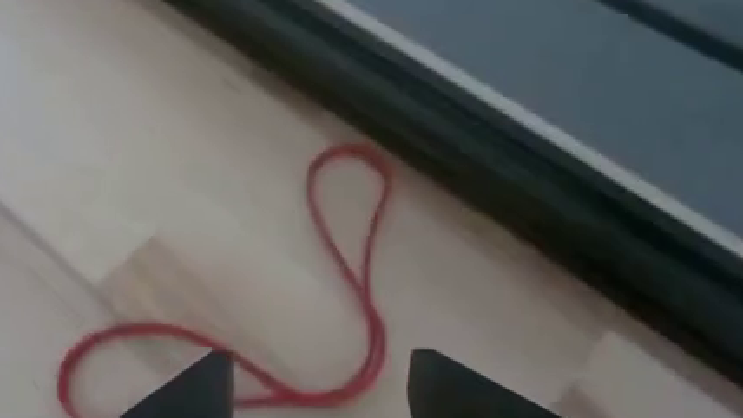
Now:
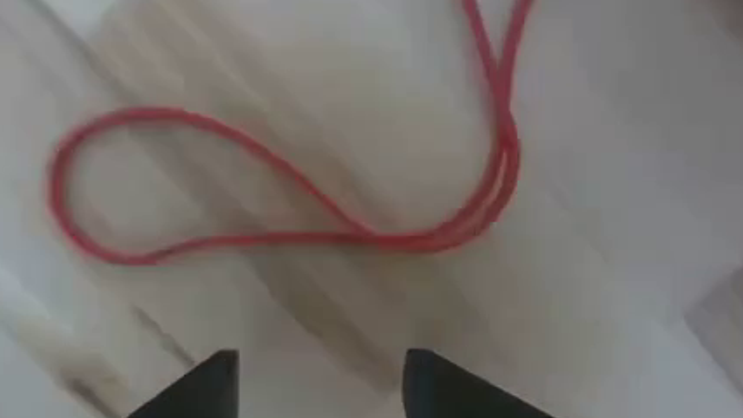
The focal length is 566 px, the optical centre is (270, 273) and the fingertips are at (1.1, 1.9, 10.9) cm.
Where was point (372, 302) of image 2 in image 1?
out of view
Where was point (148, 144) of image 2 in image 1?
[133, 347]
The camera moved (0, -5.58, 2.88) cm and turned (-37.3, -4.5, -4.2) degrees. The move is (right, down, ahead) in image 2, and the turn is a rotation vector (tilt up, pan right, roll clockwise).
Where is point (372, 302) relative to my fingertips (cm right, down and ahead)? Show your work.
In image 1: out of view, so can't triangulate
Depth ≈ 11.2 cm
Right of the camera = (x − centre x) × depth / focal length = (372 − 270) × 11.2 / 566 = 2.0 cm
Down from the camera = (y − centre y) × depth / focal length = (302 − 273) × 11.2 / 566 = 0.6 cm
From the fingertips = (right, down, depth) − fingertips = (2.0, 0.6, 11.2) − (1.1, 1.9, 10.9) = (0.9, -1.3, 0.3) cm
Between the fingers? maybe
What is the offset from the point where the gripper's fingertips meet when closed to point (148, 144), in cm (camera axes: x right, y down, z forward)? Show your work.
In image 1: (133, 347)
Lens distortion: small
With the camera's turn undone = (133, 347) rotated by (37.3, 4.5, 4.2) degrees = (174, -60)
Parallax in y = -60 − 144 = -204 px
Pixels from centre = -60 − 273 = -333 px
Depth = (focal length × move down − pixels from centre × move ahead) / parallax = (566 × (-5.58) − (-333) × 2.88) / (-204) = (-3158.28 − (-959.04)) / (-204) = -2199.24 / (-204) = 10.8 cm
Right of the camera = (x − centre x) × depth / focal length = (148 − 270) × 10.8 / 566 = -2.3 cm
Down from the camera = (y − centre y) × depth / focal length = (144 − 273) × 10.8 / 566 = -2.5 cm
From the fingertips = (right, down, depth) − fingertips = (-2.3, -2.5, 10.8) − (1.1, 1.9, 10.9) = (-3.4, -4.4, -0.1) cm
Between the fingers? no
